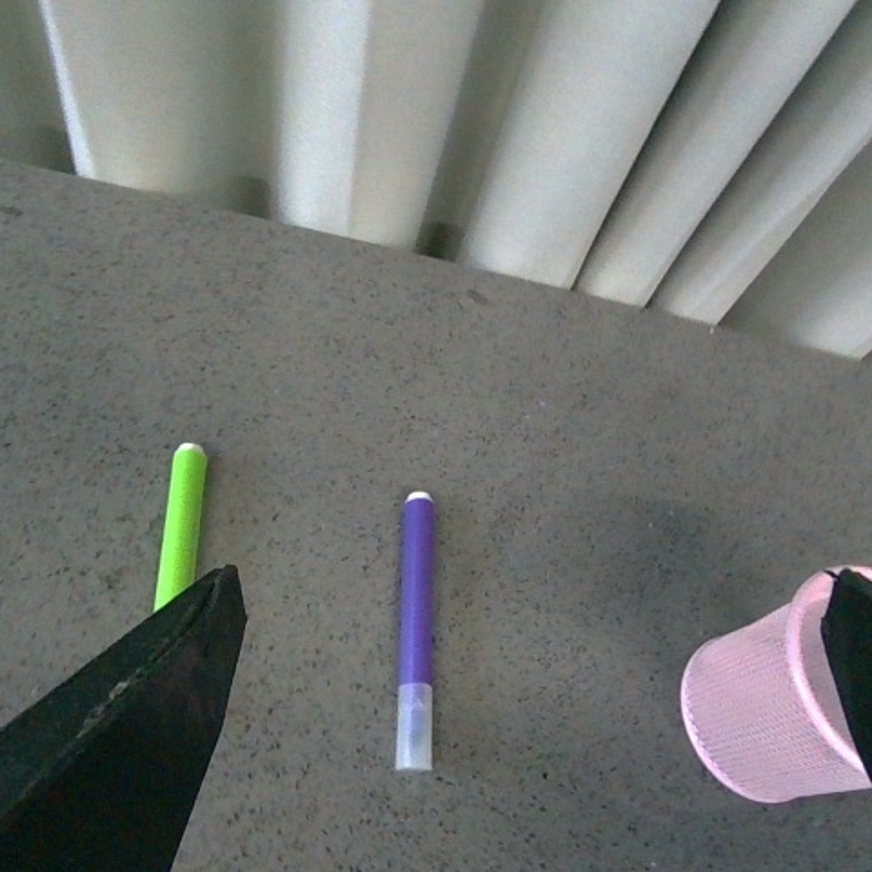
the purple pen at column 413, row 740 left-right offset relative to the gripper:
left: 3.0 centimetres
viewer distance to the purple pen:
31.3 centimetres
